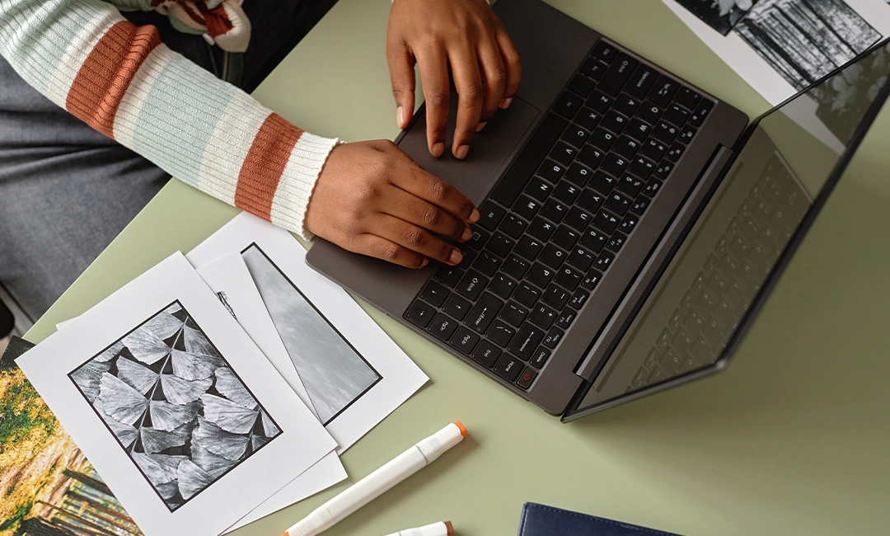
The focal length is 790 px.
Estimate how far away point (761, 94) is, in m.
0.679
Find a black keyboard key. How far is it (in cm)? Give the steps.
Location: (529, 160)
Edges: (489, 230), (559, 116)
Size in the image = sqrt((559 - 489)**2 + (230 - 116)**2) = 134 px
Physical size ~ 10.9 cm
Depth = focal length * physical size / size in the image = 790 * 10.9 / 134 = 64.3 cm
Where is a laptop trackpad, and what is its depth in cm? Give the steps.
Location: (480, 148)
Edges: (419, 163), (534, 120)
Size in the image = sqrt((534 - 419)**2 + (163 - 120)**2) = 123 px
Physical size ~ 10.2 cm
Depth = focal length * physical size / size in the image = 790 * 10.2 / 123 = 65.5 cm
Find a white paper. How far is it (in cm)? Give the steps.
Location: (320, 331)
Edges: (231, 222), (388, 414)
Size in the image = sqrt((388 - 231)**2 + (414 - 222)**2) = 248 px
Physical size ~ 19.3 cm
Depth = focal length * physical size / size in the image = 790 * 19.3 / 248 = 61.5 cm
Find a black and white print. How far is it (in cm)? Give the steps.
Location: (175, 405)
Edges: (117, 341), (231, 469)
Size in the image = sqrt((231 - 117)**2 + (469 - 341)**2) = 171 px
Physical size ~ 12.8 cm
Depth = focal length * physical size / size in the image = 790 * 12.8 / 171 = 59.1 cm
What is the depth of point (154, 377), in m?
0.596
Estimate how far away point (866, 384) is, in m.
0.630
